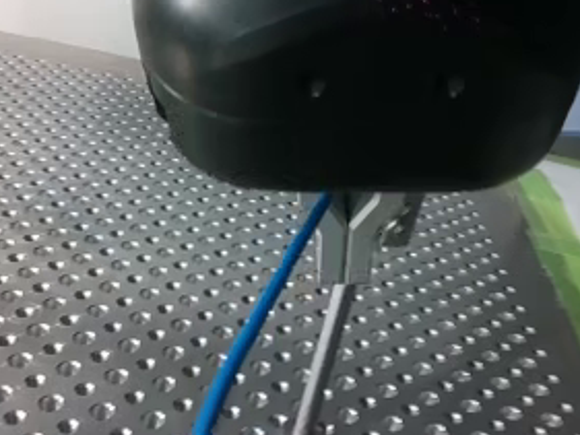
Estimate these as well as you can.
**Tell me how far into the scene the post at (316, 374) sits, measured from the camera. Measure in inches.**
Around 9 inches.

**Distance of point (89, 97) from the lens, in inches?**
Roughly 21 inches from the viewpoint.

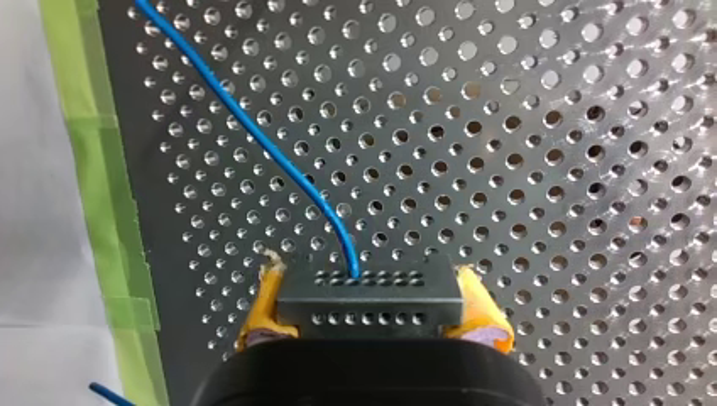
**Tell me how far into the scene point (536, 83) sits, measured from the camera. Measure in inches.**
Around 10 inches.

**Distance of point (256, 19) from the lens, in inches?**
Roughly 11 inches from the viewpoint.

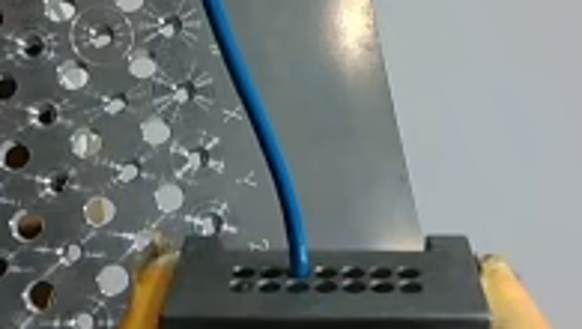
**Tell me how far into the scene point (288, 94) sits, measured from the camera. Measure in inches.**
Around 11 inches.

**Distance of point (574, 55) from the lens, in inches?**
Roughly 11 inches from the viewpoint.

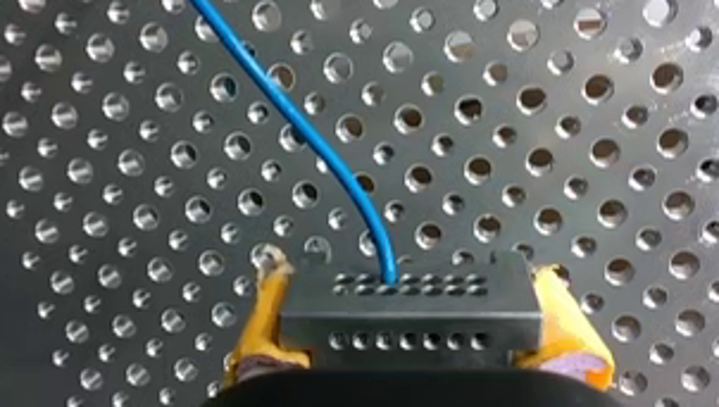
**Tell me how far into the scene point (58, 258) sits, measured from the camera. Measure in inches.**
Around 11 inches.

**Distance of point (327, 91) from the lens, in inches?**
Roughly 9 inches from the viewpoint.

